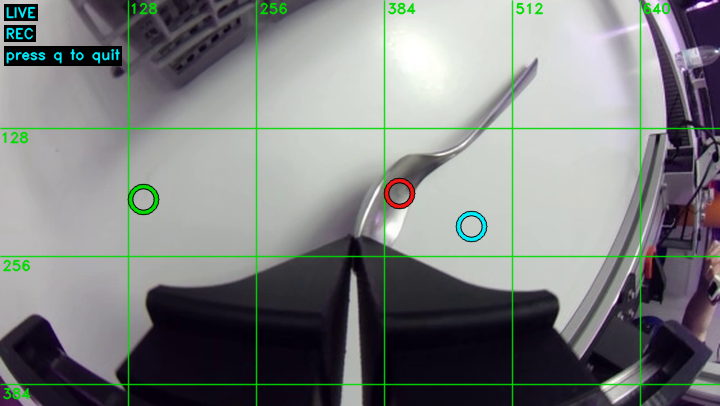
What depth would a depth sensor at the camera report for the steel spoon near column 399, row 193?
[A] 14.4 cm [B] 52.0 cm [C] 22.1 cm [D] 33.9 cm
A
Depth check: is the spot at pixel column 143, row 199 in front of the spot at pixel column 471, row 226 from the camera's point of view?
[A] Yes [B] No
A
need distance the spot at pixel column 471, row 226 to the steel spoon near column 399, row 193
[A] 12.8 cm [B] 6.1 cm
B
